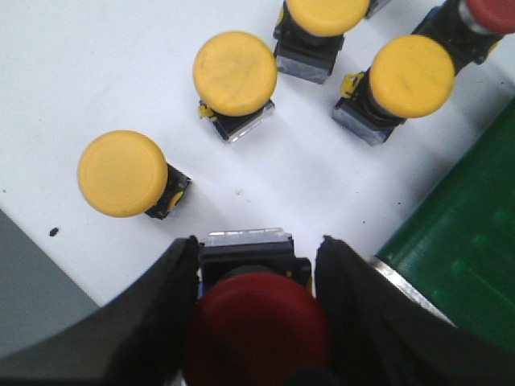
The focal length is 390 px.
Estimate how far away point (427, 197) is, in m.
0.191
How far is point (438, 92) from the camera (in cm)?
18.0
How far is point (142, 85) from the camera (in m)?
0.252
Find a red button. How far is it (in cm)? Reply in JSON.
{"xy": [255, 330], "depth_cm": 10.0}
